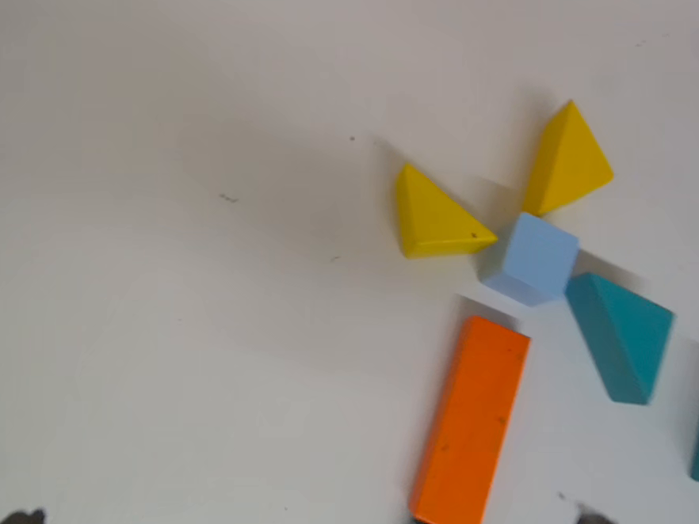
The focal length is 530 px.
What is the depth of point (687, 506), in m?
0.248
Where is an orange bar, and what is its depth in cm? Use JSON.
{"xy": [449, 495], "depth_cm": 23.2}
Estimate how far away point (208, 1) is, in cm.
29.4
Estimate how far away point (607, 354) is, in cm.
24.8
